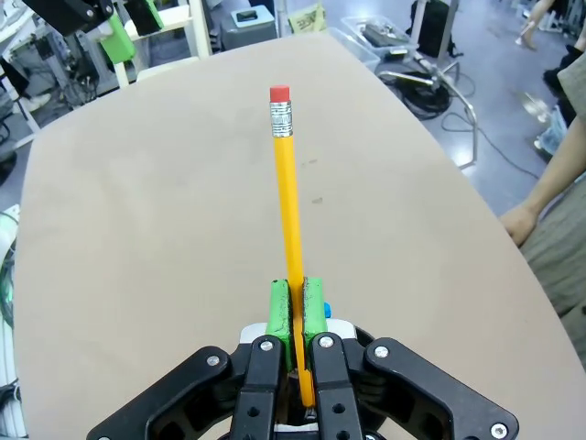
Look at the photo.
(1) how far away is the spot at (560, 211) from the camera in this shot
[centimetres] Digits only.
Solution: 37.1
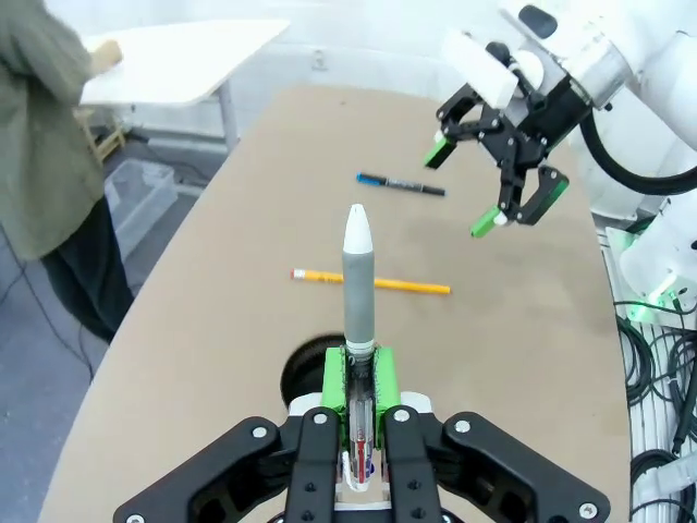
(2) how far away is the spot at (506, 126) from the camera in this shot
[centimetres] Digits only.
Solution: 32.4
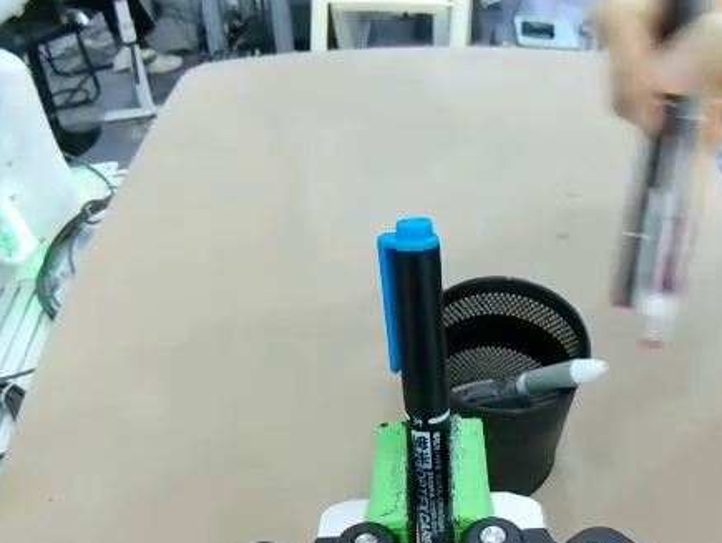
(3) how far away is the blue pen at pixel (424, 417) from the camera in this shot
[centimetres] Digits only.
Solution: 12.0
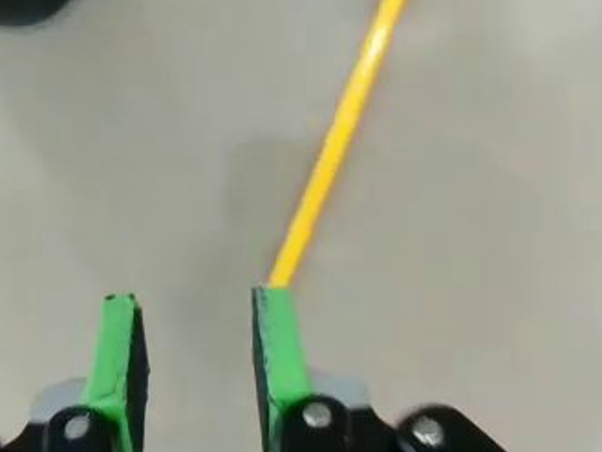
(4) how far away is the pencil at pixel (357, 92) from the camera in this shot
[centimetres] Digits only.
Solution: 24.3
